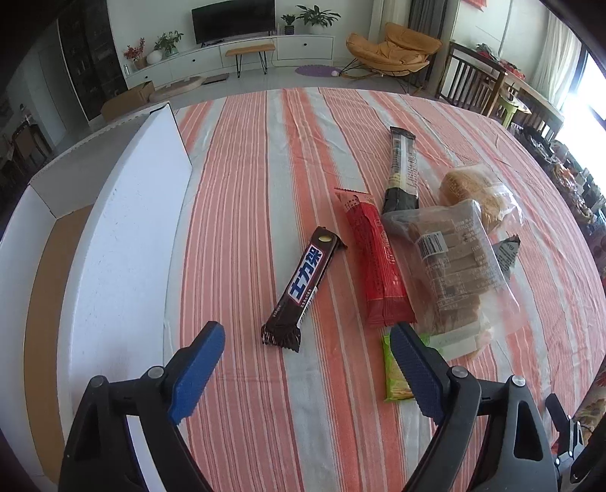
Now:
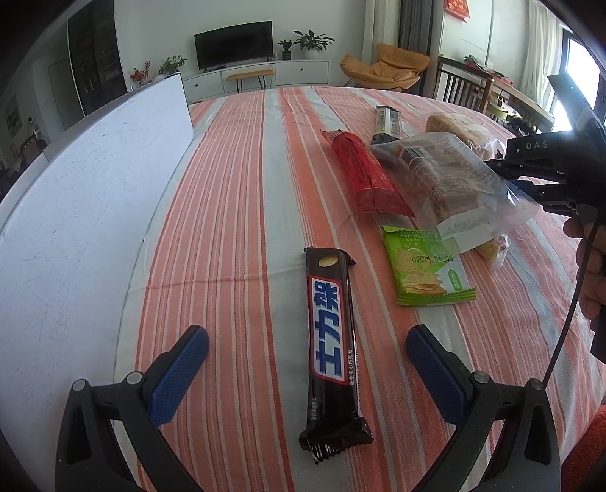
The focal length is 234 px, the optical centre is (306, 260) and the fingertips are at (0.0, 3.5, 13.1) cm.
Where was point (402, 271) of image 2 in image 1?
[392, 378]
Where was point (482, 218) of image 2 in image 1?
[474, 332]
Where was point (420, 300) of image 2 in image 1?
[401, 400]
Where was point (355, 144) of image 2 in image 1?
[373, 228]
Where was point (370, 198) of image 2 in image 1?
[380, 308]
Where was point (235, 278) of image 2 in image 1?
[260, 379]
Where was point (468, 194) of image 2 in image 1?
[469, 306]
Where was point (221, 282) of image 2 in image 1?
[248, 382]
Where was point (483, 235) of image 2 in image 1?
[470, 347]
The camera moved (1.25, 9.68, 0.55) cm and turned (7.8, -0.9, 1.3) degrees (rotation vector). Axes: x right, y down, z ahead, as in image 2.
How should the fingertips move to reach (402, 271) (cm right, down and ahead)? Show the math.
Match in image 1: (392, 378)
Lens distortion: too large to triangulate
Depth by eye ≈ 12.4 cm
Right of the camera ≈ 5.4 cm
Down from the camera ≈ 0.6 cm
Offset = (right, down, depth) - fingertips = (5.4, 0.6, 12.4) - (0.0, 3.5, 13.1) = (5.4, -2.9, -0.7) cm
Would the fingertips close on that exact spot? no
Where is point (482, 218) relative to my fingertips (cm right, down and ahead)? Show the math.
Match in image 1: (474, 332)
Lens distortion: too large to triangulate
Depth by eye ≈ 12.0 cm
Right of the camera ≈ 11.7 cm
Down from the camera ≈ -2.7 cm
Offset = (right, down, depth) - fingertips = (11.7, -2.7, 12.0) - (0.0, 3.5, 13.1) = (11.7, -6.2, -1.1) cm
Would the fingertips close on that exact spot? no
